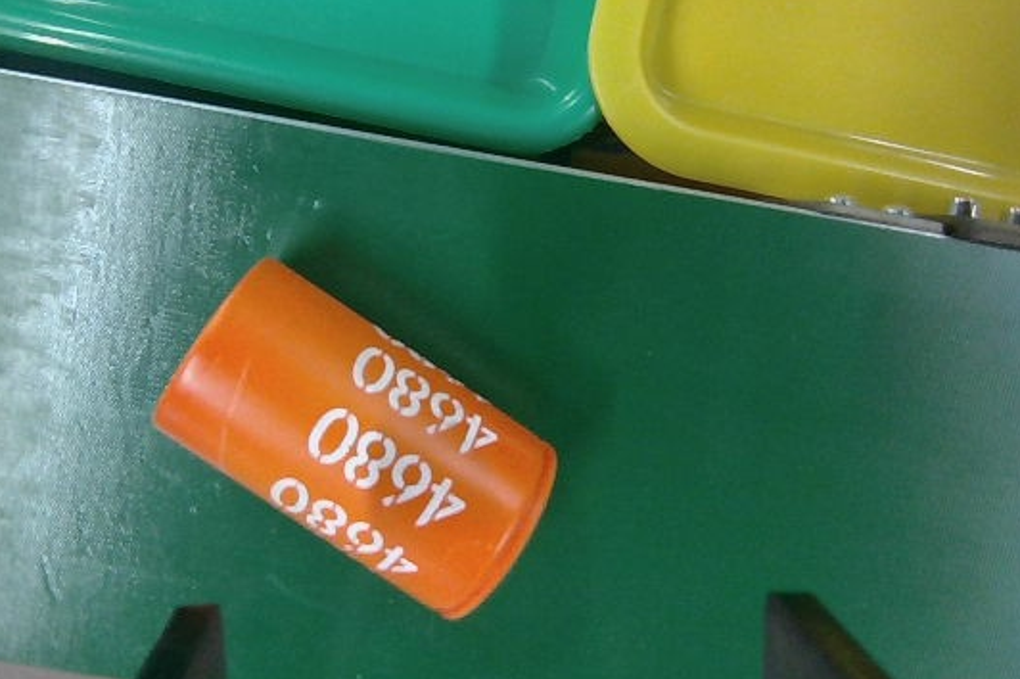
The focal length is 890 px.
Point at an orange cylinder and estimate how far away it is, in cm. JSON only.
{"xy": [292, 394], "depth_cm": 18.5}
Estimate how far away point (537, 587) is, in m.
0.23
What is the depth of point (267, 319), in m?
0.19
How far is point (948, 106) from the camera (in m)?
0.28
